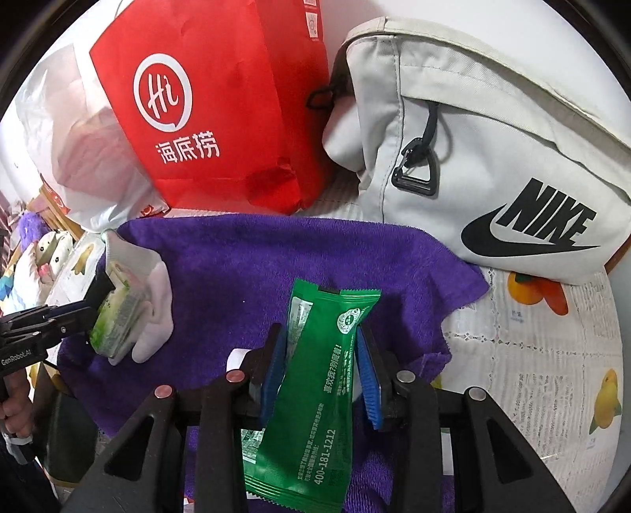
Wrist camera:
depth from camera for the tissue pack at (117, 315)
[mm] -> 141mm
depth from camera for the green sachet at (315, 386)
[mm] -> 97mm
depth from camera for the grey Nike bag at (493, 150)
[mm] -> 108mm
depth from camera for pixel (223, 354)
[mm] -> 162mm
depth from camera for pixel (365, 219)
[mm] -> 206mm
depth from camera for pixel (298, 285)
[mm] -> 138mm
